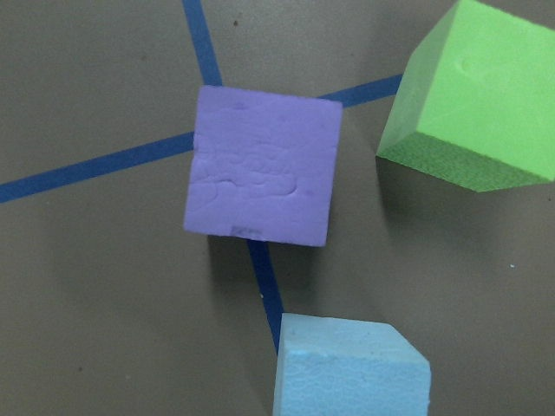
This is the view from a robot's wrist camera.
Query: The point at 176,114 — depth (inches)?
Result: Its depth is about 8.7 in.
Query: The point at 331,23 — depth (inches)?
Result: Its depth is about 8.8 in.
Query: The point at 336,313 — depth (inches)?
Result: Its depth is about 8.6 in.
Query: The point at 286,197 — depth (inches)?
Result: Its depth is about 6.4 in.
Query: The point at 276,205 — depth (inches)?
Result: Its depth is about 6.4 in.
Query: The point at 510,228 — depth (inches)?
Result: Its depth is about 8.6 in.
